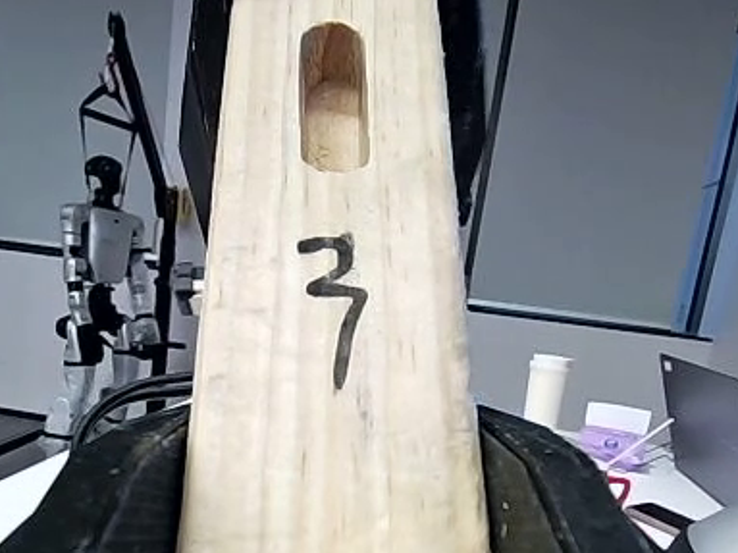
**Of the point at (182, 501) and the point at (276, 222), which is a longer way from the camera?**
The point at (276, 222).

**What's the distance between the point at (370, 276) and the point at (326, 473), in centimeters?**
3.0cm.

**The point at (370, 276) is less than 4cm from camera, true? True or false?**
False.

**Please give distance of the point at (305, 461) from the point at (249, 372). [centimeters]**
1.5cm.

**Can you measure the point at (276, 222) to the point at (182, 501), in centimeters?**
4.4cm.

